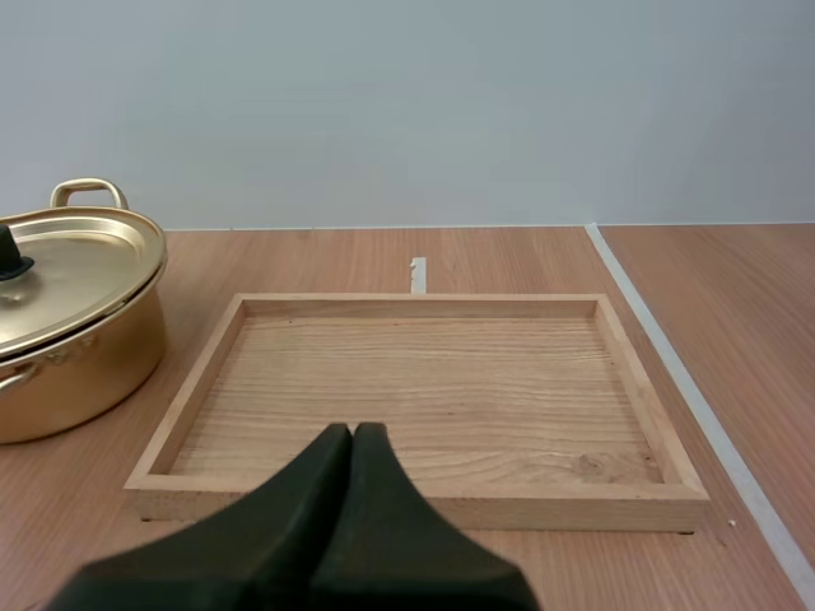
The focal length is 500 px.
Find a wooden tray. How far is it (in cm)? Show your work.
Pixel: (516, 401)
Edges: (169, 409), (664, 413)
Apparent size = √((664 − 169)² + (413 − 409)²) = 495 px
True size ≈ 26.0 cm
Distance from the camera = focal length × true size / apparent size = 500 × 26.0 / 495 = 26.3 cm
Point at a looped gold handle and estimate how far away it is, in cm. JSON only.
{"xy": [64, 190], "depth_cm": 35.5}
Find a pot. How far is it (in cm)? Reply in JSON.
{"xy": [80, 267], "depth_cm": 29.0}
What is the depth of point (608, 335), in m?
0.315
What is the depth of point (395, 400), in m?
0.285
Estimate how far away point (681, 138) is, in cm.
42.3
